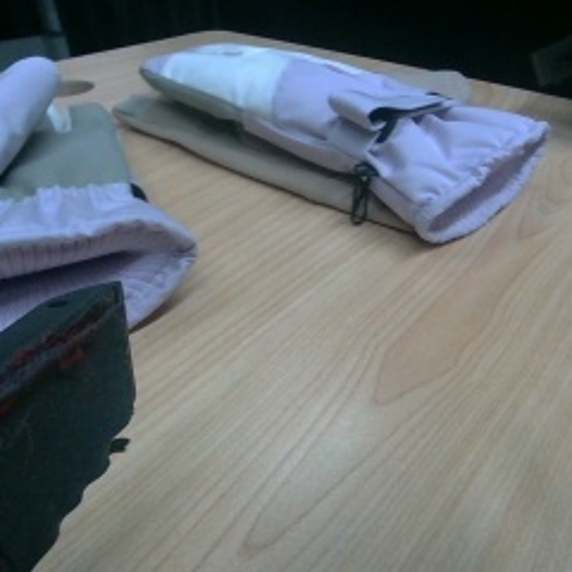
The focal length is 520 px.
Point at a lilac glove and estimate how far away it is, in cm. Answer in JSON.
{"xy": [442, 153], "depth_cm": 24.3}
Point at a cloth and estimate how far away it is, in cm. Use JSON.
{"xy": [15, 222], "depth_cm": 17.1}
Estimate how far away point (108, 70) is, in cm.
47.4
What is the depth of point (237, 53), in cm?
30.9
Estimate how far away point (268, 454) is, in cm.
15.0
